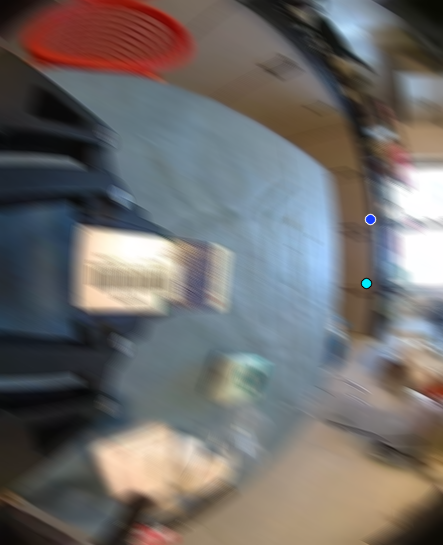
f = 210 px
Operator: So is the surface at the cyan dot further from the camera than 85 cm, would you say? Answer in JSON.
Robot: {"result": true}
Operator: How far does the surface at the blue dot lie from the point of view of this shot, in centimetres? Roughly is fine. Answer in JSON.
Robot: {"result_cm": 104}
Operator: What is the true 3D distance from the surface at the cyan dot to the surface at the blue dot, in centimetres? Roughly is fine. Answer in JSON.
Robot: {"result_cm": 42}
